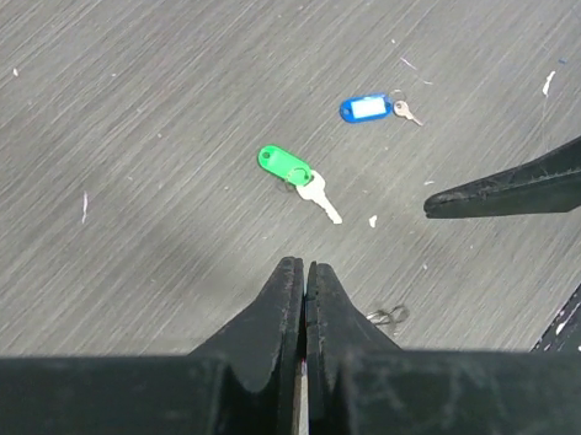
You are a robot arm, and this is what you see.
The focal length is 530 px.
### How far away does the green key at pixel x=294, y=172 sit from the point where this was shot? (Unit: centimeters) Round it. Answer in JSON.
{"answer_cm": 46}

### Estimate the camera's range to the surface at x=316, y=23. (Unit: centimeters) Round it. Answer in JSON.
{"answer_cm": 48}

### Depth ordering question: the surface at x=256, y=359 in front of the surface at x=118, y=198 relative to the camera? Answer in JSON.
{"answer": true}

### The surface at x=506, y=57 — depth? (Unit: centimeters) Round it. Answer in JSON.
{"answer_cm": 51}

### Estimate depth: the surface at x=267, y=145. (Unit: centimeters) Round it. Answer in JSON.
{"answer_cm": 46}

